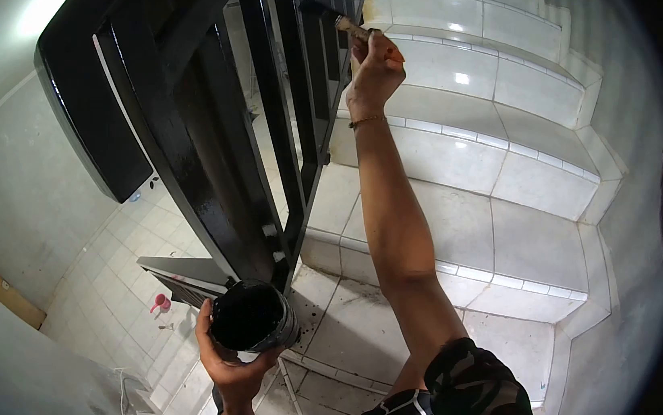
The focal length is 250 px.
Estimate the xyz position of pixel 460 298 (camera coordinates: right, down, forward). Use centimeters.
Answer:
(37.4, 25.5, 60.4)

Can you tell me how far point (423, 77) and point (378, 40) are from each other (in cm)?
61.1

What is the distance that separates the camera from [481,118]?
60.8 cm

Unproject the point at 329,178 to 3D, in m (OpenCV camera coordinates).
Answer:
(-0.005, -0.090, 0.779)

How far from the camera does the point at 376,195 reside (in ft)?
0.982

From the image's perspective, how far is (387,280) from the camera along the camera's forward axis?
0.299m

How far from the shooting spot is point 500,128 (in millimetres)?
563

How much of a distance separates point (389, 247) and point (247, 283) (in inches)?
6.88

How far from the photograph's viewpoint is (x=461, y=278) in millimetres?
529

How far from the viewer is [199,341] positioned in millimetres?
227

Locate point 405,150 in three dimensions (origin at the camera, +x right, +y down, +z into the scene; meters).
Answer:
(0.217, -0.162, 0.684)

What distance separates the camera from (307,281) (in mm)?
737

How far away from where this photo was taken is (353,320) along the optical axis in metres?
0.642

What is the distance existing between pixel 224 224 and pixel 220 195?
5.1 centimetres

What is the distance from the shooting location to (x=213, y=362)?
0.715ft
